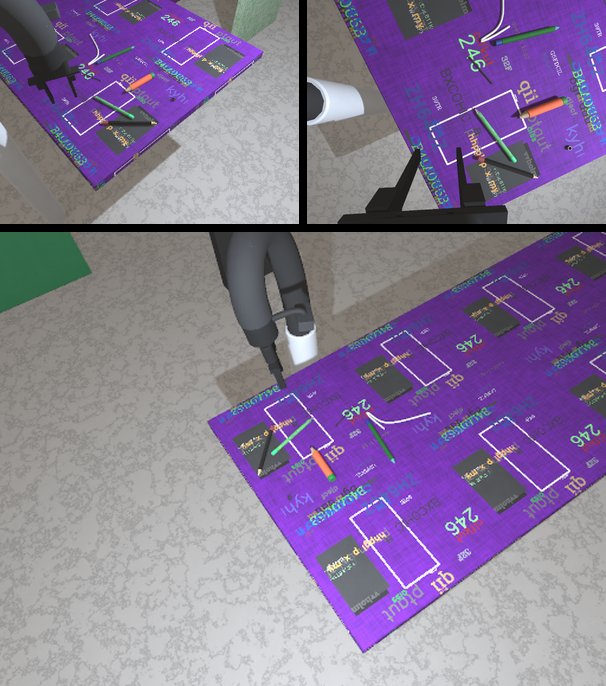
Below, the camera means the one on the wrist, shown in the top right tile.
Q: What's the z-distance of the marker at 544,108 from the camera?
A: 25.9 centimeters
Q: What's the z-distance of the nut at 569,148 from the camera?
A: 28.5 centimeters
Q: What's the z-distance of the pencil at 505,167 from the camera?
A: 27.0 centimeters
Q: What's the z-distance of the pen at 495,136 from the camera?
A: 26.5 centimeters
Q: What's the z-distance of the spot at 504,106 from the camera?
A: 27.2 centimeters
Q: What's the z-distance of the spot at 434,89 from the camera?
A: 26.0 centimeters
